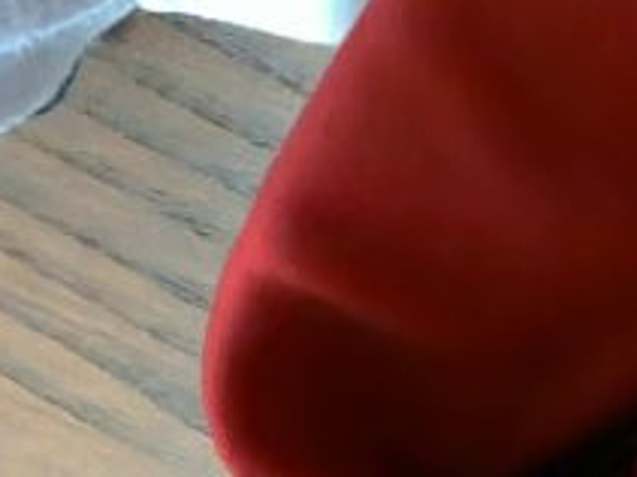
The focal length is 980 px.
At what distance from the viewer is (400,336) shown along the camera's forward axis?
0.09 metres

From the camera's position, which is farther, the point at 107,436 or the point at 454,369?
the point at 107,436

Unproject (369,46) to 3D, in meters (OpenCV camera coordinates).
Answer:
(0.004, -0.015, 0.076)

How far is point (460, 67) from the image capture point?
0.242 ft

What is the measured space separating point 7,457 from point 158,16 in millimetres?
62

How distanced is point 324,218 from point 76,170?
0.03 m

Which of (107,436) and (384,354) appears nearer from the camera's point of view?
(384,354)

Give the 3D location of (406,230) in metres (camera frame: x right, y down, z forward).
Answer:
(0.007, -0.001, 0.080)

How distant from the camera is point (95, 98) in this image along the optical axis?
0.10 metres

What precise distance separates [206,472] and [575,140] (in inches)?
2.36

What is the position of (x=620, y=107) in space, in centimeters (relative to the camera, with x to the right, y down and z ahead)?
(2.3, -1.0, 7.2)

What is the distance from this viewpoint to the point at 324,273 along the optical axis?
8.3 cm

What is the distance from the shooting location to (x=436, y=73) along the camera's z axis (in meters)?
0.07

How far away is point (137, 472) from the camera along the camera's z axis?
11.7 cm

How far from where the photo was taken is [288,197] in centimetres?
8.2

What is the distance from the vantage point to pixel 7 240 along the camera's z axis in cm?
10.9

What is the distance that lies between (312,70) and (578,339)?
33mm

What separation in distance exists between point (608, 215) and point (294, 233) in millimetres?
26

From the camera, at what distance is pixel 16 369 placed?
117 mm

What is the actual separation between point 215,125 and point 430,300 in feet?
0.09
